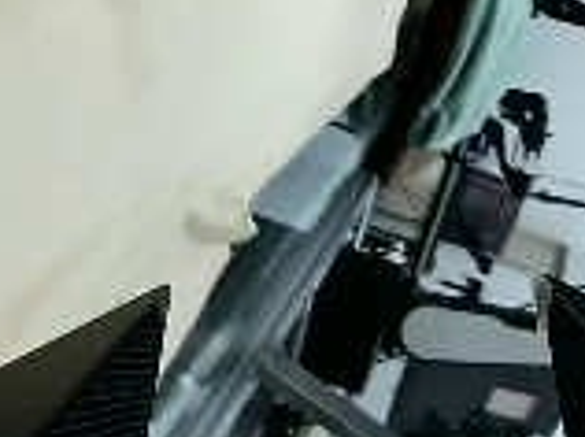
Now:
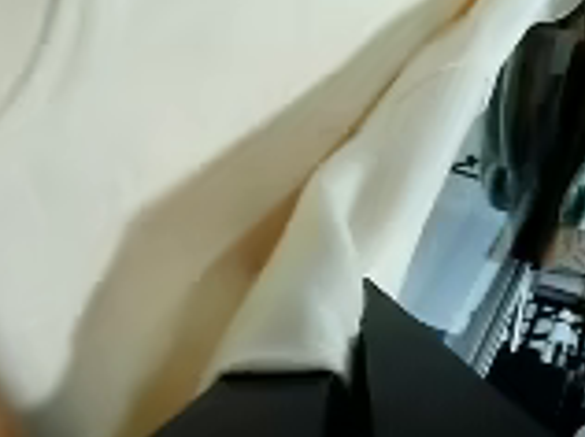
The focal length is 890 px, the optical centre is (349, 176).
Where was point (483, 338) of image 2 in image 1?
[330, 238]
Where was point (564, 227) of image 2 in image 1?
[412, 147]
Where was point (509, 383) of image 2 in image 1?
[350, 280]
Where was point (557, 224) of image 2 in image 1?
[406, 143]
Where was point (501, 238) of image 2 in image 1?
[356, 147]
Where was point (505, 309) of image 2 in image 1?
[352, 212]
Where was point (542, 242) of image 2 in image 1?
[391, 160]
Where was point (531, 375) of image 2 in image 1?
[371, 274]
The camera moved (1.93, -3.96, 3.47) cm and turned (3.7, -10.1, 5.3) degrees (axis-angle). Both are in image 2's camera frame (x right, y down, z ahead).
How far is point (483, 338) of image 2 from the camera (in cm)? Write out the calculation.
Match in image 1: (330, 238)
Lens distortion: small
With the camera's turn undone = (330, 238) rotated by (-3.7, 10.1, -5.3) degrees = (497, 291)
Parallax in y = 291 − 338 = -47 px
Pixels from centre = 291 − 176 = 115 px
Depth = (focal length × move down − pixels from centre × move ahead) ÷ parallax = (890 × (-3.96) − 115 × 3.47) ÷ (-47) = (-3524.4 − 399.05) ÷ (-47) = -3923.45 ÷ (-47) = 83.5 cm
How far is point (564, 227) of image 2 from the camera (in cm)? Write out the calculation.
Match in image 1: (412, 147)
Lens distortion: small
With the camera's turn undone = (412, 147) rotated by (-3.7, 10.1, -5.3) degrees = (573, 191)
Parallax in y = 191 − 227 = -36 px
Pixels from centre = 191 − 176 = 15 px
Depth = (focal length × move down − pixels from centre × move ahead) ÷ parallax = (890 × (-3.96) − 15 × 3.47) ÷ (-36) = (-3524.4 − 52.05) ÷ (-36) = -3576.45 ÷ (-36) = 99.3 cm
